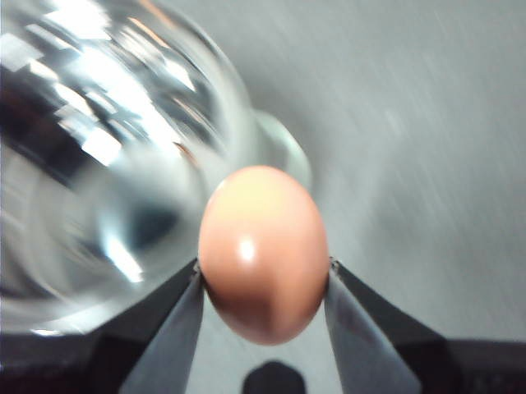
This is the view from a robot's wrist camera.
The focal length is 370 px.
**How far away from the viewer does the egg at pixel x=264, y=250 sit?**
4.1 in or so.

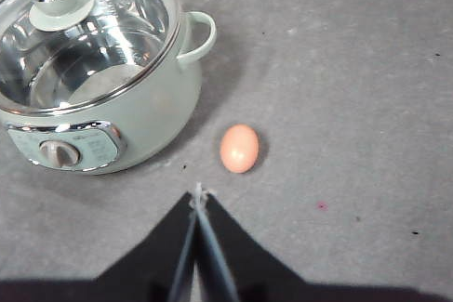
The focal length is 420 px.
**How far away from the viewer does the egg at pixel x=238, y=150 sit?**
17.7 in or so.

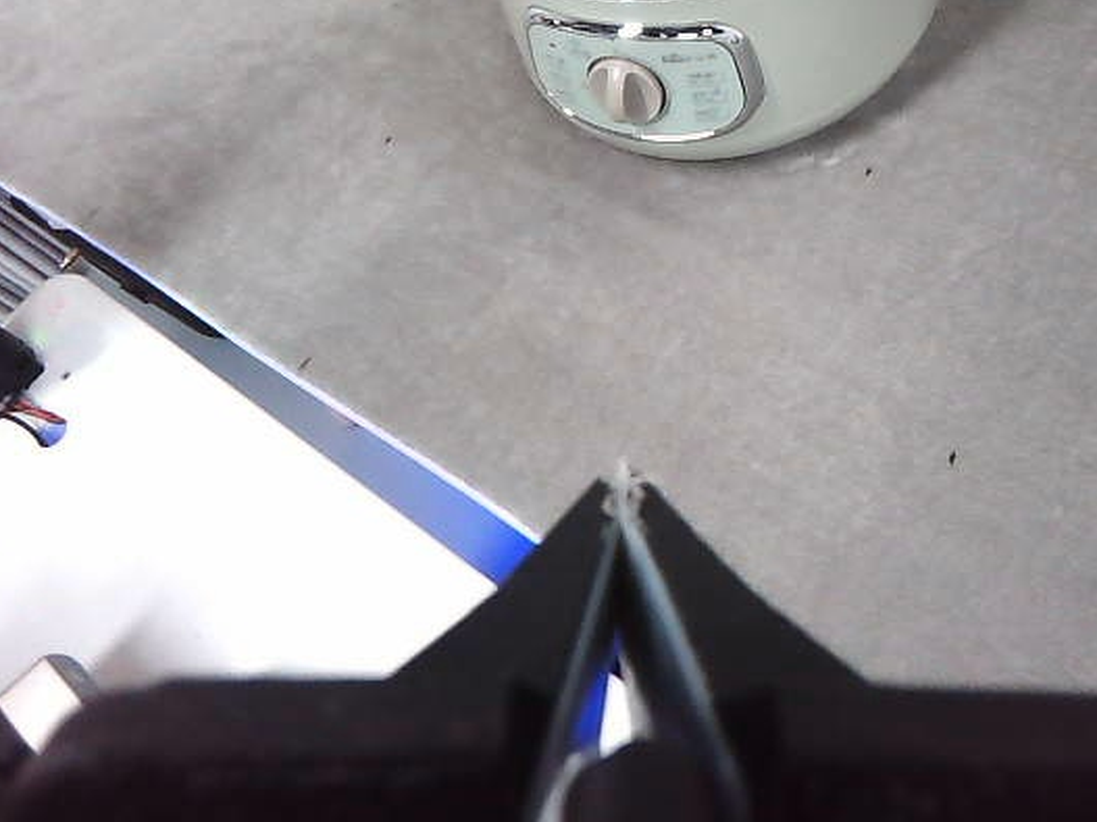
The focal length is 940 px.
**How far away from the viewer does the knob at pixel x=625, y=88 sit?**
17.4 in or so.

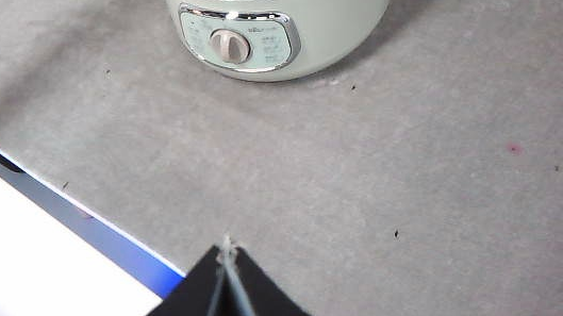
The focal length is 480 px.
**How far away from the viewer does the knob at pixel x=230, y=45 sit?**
17.4 in or so.

